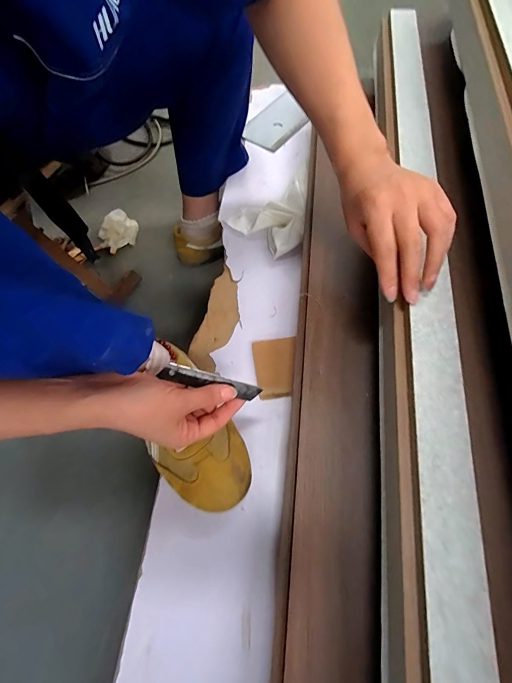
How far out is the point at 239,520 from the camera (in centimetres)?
38.5

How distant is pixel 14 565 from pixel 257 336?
0.606 m

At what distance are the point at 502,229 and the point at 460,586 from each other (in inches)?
10.64

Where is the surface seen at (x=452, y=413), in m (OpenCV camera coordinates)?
(0.154, 0.056, 0.263)

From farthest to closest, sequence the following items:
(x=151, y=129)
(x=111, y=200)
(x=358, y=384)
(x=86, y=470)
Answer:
(x=151, y=129) → (x=111, y=200) → (x=86, y=470) → (x=358, y=384)

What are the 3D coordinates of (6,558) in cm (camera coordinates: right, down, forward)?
(-44.3, 38.6, 59.6)

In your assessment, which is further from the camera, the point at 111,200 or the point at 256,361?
the point at 111,200

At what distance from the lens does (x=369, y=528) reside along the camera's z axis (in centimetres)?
30.6

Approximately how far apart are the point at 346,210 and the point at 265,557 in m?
0.375

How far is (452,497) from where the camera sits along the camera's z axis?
23.9 centimetres

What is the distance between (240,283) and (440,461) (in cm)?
36.2

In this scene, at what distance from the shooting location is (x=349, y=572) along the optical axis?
0.292 m

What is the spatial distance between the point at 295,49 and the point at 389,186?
169mm

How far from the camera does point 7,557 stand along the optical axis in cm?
59.7

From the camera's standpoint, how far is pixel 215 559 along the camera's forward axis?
14.59 inches

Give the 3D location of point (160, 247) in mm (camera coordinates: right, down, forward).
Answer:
(-222, -219, 779)

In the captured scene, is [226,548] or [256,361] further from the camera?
[256,361]

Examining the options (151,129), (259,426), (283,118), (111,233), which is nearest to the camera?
(259,426)

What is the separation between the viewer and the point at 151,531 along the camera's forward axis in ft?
1.244

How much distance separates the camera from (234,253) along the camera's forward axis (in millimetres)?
545

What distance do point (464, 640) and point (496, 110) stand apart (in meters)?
0.433

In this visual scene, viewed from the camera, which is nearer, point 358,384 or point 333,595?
point 333,595

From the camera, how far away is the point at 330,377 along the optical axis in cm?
36.4
